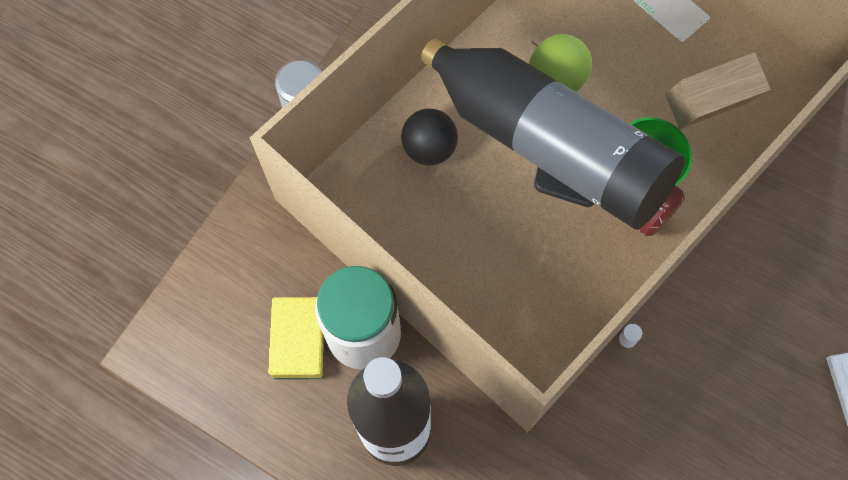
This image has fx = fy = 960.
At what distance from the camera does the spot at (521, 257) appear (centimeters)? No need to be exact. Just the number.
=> 112
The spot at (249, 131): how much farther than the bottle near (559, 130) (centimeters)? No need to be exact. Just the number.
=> 97
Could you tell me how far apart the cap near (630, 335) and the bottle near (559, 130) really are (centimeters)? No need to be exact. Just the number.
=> 25
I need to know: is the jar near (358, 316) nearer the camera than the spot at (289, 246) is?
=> Yes
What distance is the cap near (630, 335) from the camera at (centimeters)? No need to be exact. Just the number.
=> 106
